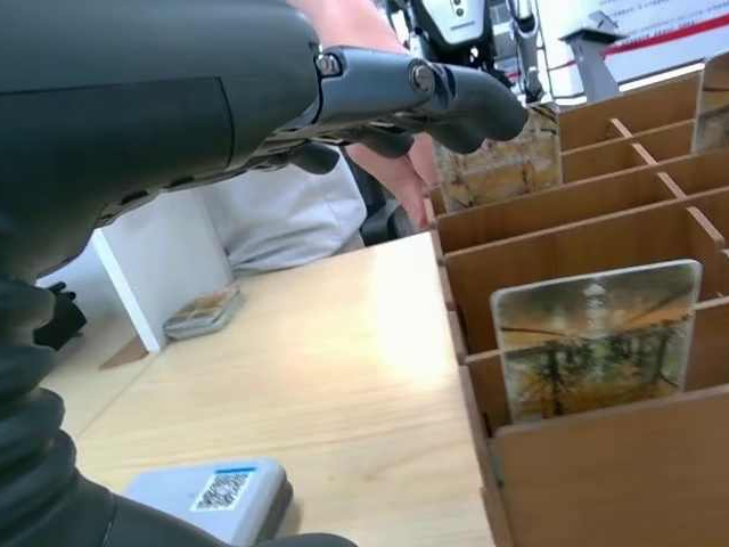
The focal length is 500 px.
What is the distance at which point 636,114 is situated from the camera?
9.74 inches

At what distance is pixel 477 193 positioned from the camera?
223 mm

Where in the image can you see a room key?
(596, 339)

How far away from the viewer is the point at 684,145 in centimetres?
22.1

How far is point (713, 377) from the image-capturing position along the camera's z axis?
156mm
